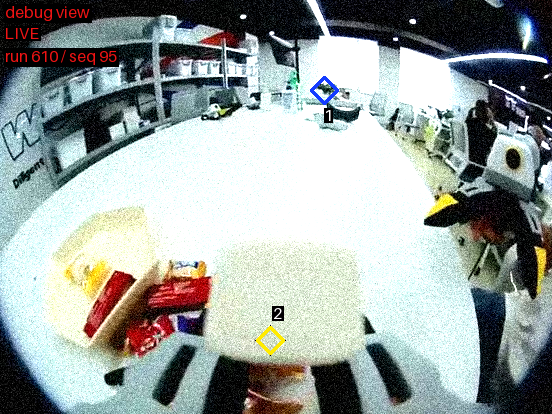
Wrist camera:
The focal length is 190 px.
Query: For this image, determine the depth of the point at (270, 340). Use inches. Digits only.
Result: 2.1
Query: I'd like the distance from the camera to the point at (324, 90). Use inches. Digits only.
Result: 120.6
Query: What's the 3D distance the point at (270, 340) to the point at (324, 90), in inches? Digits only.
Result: 152.1
